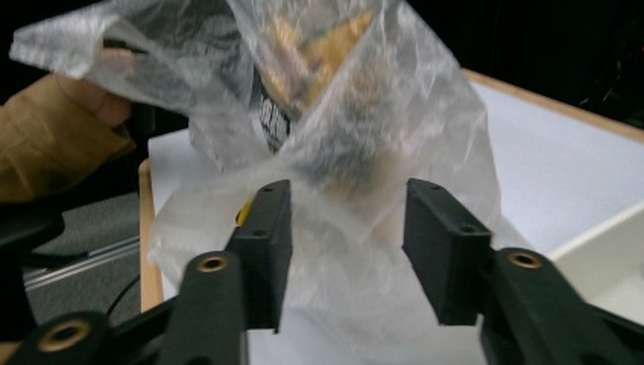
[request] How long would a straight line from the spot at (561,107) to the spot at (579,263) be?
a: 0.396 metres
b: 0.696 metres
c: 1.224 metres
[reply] a
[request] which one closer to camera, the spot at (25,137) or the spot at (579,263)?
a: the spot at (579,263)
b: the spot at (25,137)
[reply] a
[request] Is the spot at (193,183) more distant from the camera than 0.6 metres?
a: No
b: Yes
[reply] a
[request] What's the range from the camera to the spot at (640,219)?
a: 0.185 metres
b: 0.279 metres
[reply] a
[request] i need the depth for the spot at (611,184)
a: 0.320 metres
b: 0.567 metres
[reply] a
